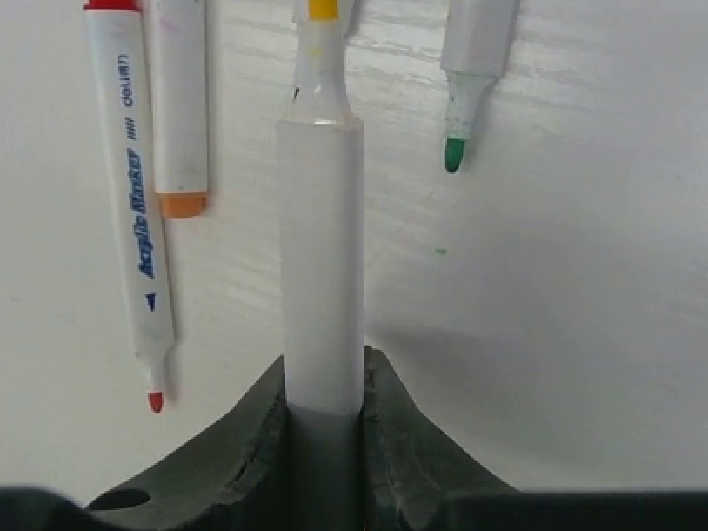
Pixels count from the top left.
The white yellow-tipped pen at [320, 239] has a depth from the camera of 10 cm.
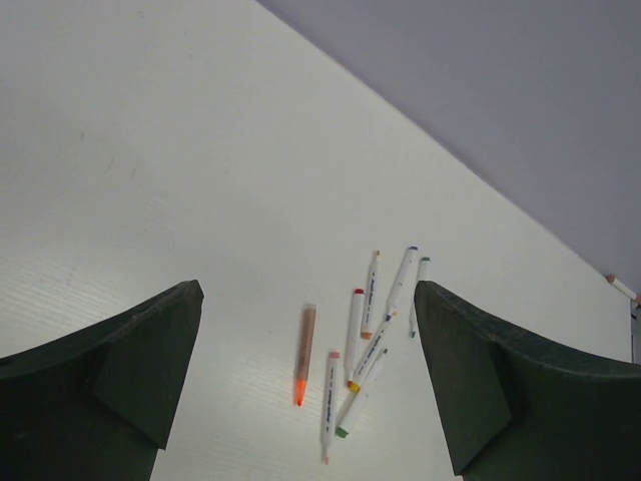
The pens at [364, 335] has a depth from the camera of 46 cm.
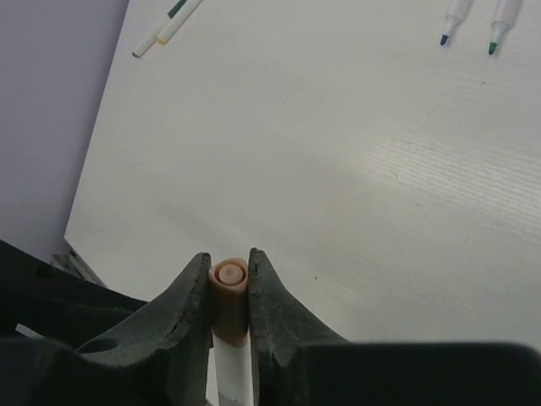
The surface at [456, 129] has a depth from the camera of 32 cm.
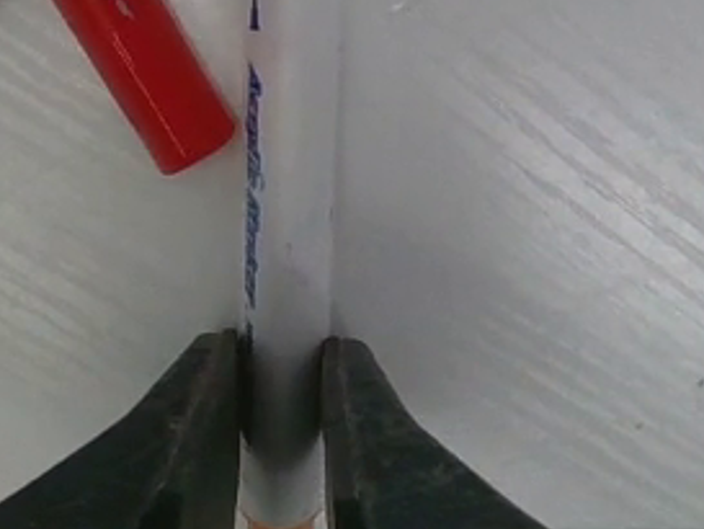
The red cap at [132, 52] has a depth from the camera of 13 cm.
